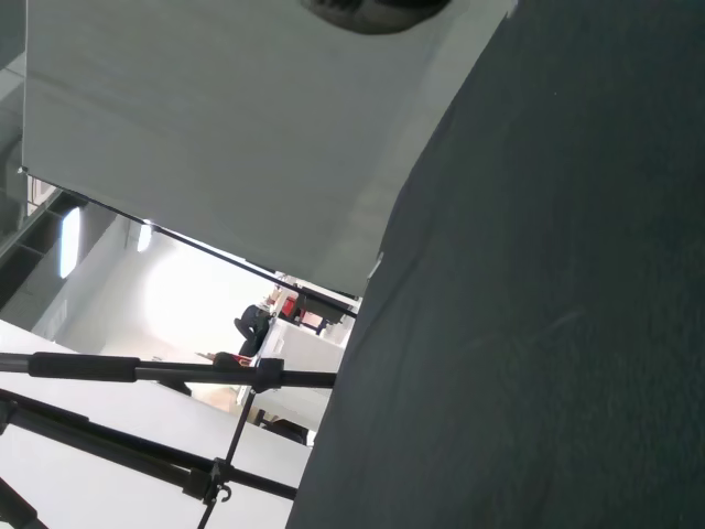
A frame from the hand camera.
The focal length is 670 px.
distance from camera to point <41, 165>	7.0 ft
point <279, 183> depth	6.9 ft
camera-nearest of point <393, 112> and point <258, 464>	Point <393, 112>
